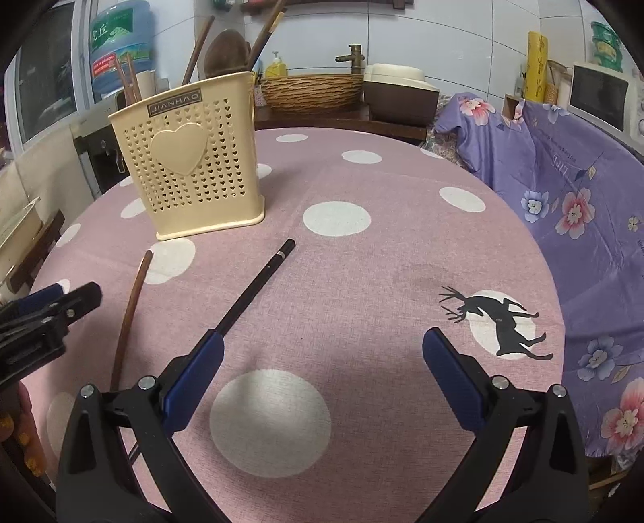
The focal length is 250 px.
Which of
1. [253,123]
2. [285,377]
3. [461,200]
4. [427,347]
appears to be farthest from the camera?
[461,200]

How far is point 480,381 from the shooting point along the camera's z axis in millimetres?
64

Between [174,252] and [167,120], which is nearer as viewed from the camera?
[167,120]

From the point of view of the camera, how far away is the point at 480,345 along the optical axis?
144mm

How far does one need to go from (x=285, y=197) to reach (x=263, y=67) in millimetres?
1064

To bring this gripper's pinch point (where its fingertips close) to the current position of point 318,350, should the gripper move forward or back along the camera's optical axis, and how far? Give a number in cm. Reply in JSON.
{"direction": "forward", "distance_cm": 2.1}

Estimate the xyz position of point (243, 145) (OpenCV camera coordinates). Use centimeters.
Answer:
(-7.0, -10.2, 19.4)

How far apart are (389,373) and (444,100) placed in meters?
0.92

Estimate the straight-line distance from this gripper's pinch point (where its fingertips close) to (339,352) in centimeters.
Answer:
3.1

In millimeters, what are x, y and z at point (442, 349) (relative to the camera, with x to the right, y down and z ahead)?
(49, 37, 88)

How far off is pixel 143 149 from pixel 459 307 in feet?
1.00

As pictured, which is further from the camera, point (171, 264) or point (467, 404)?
point (171, 264)

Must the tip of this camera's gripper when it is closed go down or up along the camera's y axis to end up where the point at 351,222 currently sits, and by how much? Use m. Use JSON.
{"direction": "up", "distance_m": 0.075}

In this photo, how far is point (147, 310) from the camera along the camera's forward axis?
0.555 ft

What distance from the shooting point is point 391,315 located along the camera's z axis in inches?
6.64

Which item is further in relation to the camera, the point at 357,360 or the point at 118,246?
the point at 118,246

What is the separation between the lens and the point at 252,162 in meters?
0.21

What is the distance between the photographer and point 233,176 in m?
0.21

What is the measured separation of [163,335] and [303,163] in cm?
32.2

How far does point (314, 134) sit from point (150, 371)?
0.54 m

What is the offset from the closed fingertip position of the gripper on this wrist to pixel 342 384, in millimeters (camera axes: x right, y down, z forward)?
(11, 37, 4)

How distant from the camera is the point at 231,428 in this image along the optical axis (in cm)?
11.1

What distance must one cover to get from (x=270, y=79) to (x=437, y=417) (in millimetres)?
900

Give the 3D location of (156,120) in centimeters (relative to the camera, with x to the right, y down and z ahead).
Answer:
(-14.4, -12.1, 15.3)

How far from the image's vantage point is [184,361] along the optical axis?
3.00 inches

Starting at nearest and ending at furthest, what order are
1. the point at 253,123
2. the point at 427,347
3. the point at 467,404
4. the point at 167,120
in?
the point at 467,404 < the point at 427,347 < the point at 167,120 < the point at 253,123

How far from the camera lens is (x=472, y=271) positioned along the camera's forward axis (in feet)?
0.65
